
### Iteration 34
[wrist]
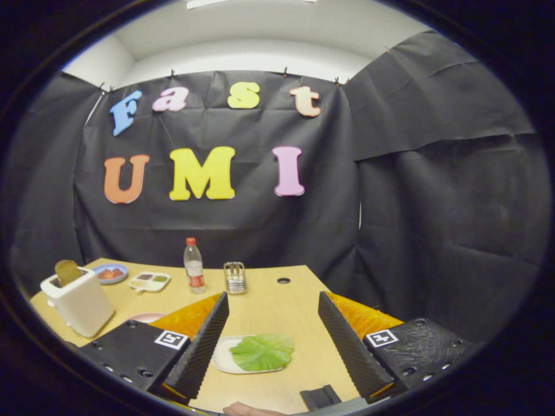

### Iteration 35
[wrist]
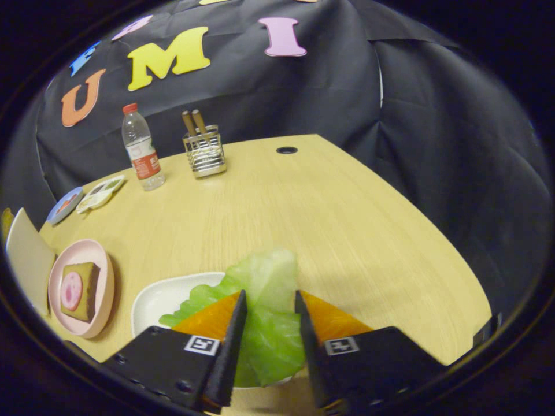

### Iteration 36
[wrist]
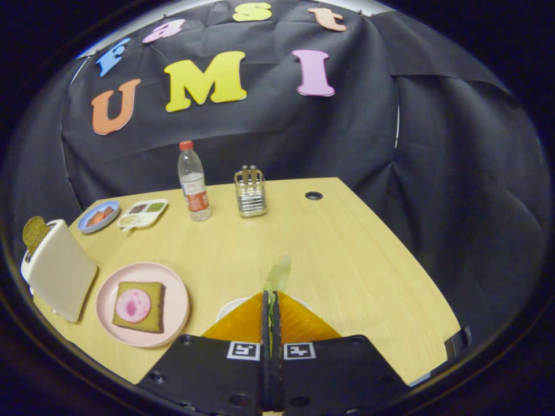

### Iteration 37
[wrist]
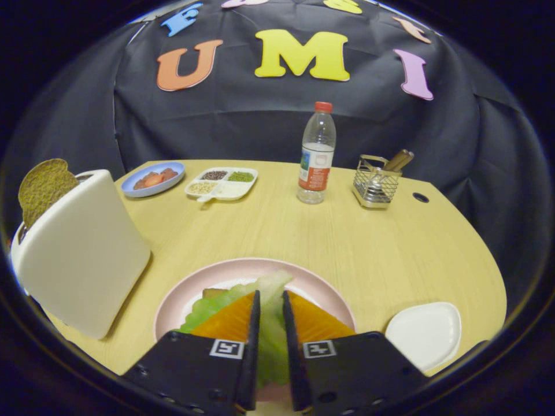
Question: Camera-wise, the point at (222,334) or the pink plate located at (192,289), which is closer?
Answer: the point at (222,334)

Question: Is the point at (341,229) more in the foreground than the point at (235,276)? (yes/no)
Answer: no

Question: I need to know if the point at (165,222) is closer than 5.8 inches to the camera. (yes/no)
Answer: no

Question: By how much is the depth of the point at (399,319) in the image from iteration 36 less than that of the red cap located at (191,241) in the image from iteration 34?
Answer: 14.3 inches

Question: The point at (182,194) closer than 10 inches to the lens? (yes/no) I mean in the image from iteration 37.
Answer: no

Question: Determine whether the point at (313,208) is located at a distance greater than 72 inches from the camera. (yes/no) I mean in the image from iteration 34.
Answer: no

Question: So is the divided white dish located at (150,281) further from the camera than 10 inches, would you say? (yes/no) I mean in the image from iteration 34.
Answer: yes

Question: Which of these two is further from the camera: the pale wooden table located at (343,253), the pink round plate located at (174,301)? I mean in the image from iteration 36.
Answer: the pale wooden table

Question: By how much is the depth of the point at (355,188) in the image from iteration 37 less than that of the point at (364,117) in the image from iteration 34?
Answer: 17.8 inches

